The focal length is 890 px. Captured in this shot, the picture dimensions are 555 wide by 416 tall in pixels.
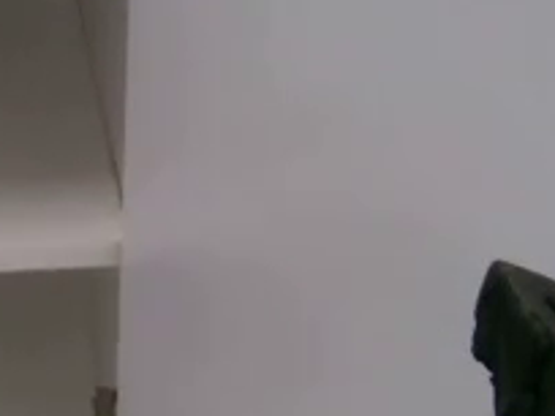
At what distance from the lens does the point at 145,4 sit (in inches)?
16.82

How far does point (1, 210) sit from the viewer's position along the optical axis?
0.545 m

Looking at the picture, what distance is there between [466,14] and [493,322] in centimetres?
11.1

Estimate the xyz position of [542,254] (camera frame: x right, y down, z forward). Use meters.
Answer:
(0.056, 0.011, 0.210)

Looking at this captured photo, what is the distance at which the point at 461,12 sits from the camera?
0.225 meters

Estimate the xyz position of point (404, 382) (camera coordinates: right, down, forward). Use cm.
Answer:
(3.5, 5.1, 26.7)

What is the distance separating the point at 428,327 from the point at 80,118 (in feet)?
1.478

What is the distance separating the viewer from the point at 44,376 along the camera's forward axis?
2.524ft

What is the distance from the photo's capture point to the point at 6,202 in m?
0.554

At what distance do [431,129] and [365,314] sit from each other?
0.067 m

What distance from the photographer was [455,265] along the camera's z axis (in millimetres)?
237

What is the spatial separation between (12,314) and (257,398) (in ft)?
1.665

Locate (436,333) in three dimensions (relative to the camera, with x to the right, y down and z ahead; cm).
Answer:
(4.0, 3.4, 24.8)

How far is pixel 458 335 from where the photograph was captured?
9.41 inches

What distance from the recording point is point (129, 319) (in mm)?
541

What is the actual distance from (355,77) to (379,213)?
3.9 cm

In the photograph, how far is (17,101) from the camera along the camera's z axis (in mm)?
660
